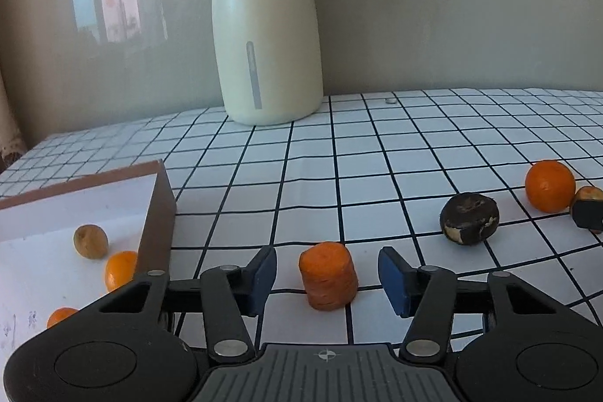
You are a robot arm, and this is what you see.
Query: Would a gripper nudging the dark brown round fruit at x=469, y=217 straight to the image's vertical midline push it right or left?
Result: left
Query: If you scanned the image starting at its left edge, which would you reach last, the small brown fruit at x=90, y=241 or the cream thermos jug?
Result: the cream thermos jug
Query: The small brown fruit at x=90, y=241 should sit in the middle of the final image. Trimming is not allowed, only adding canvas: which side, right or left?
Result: left
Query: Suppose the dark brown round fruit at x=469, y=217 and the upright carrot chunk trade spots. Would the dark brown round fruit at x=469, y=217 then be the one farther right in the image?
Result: no
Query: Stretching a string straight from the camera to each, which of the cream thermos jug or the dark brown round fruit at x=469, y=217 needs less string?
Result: the dark brown round fruit
